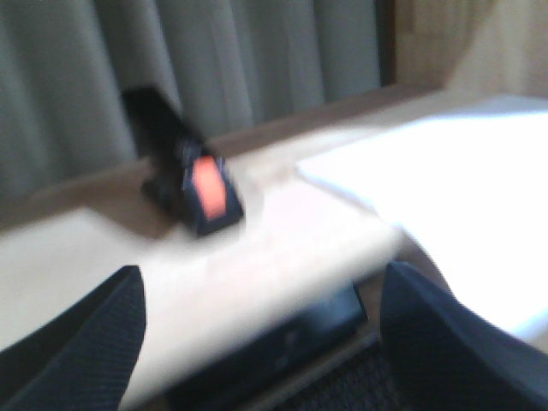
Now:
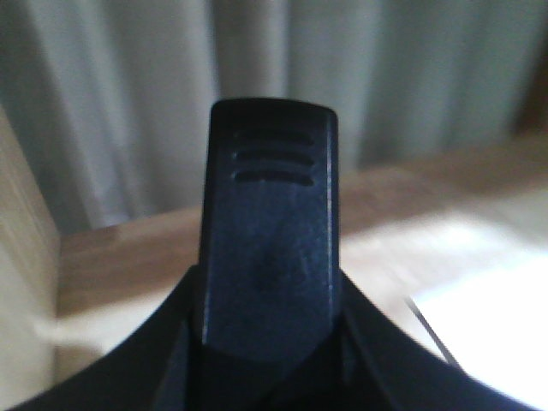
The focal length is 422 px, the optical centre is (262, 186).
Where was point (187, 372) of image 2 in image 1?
on the gripper
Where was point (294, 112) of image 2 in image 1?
moved
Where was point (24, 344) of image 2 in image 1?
out of view
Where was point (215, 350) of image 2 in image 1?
moved
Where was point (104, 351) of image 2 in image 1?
[21, 253]
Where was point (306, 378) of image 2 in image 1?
moved
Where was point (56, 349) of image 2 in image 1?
out of view
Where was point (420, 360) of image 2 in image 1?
on the gripper
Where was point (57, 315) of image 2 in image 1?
out of view
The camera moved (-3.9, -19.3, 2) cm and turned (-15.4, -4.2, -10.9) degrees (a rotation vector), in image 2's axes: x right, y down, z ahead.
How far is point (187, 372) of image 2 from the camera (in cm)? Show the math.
Match in image 1: it moves with the camera, so can't triangulate
Depth by eye ≈ 9.2 cm
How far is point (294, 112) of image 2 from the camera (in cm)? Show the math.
Match in image 1: it moved, so can't triangulate
Depth by eye ≈ 10.3 cm
